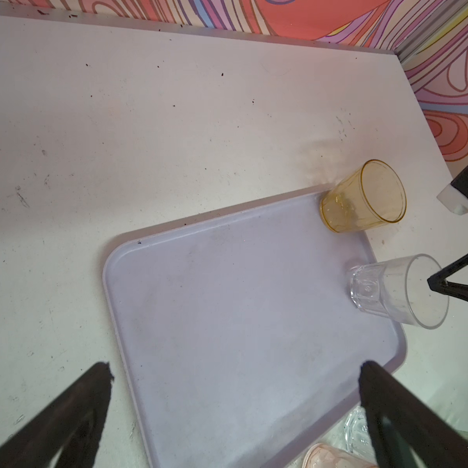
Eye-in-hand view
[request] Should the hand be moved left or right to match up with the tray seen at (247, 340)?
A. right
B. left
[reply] A.
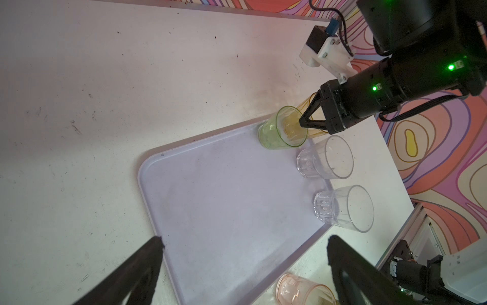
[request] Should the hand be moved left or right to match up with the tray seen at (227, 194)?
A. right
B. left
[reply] B.
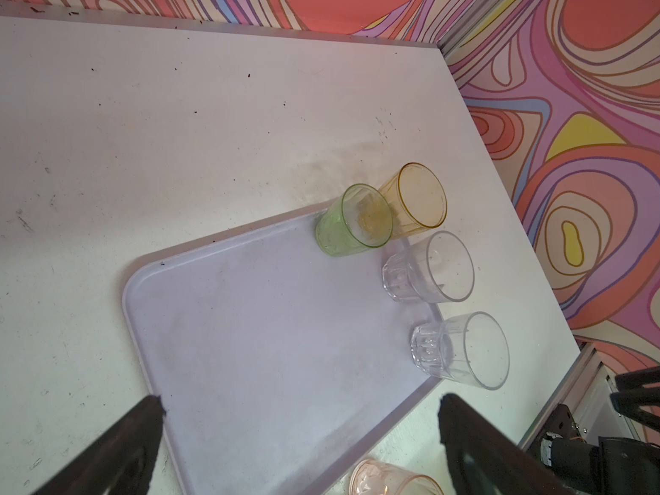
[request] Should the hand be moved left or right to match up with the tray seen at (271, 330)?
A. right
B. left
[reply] B.
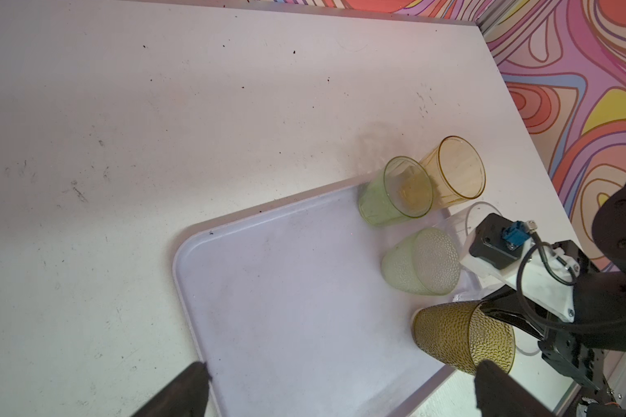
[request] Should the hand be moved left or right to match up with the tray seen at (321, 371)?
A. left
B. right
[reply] A.
